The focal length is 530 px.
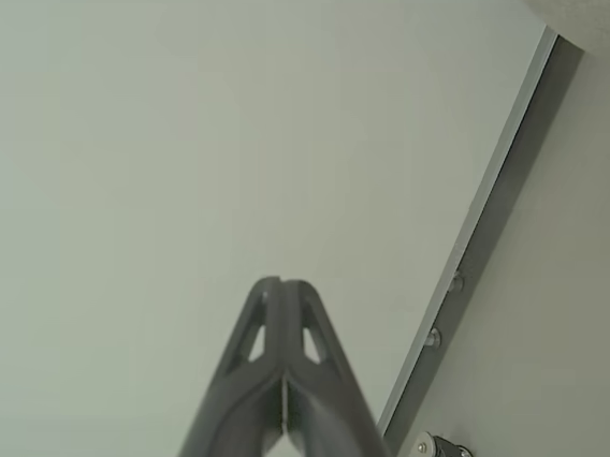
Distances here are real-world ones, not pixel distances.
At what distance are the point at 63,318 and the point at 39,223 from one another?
0.146 meters

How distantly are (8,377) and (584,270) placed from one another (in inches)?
30.56

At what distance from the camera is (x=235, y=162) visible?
0.648 m

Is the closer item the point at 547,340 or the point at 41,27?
the point at 41,27

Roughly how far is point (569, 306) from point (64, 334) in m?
0.658

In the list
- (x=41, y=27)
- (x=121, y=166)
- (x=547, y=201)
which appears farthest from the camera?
(x=547, y=201)

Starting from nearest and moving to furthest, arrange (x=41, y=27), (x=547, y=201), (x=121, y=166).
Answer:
(x=41, y=27) < (x=121, y=166) < (x=547, y=201)

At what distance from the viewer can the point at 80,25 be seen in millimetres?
544

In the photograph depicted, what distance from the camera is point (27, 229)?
62.4 cm

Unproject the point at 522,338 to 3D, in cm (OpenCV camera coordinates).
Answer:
(29.1, 14.9, 72.2)

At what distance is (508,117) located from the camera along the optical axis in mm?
695

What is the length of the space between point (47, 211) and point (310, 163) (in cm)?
33.0

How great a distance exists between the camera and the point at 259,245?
0.706 meters

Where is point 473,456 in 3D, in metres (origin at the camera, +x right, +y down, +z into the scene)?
(0.248, 0.338, 0.779)

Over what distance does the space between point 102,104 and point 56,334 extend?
13.05 inches

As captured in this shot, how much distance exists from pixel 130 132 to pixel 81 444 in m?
0.524

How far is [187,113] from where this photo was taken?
610 millimetres

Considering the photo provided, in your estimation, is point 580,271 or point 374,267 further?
point 374,267

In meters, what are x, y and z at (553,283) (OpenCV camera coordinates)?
(0.313, 0.071, 0.685)

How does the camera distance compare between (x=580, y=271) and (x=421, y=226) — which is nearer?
(x=580, y=271)

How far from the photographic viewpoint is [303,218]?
0.701 metres

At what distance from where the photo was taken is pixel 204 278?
712 millimetres

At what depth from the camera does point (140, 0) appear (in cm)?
54.9
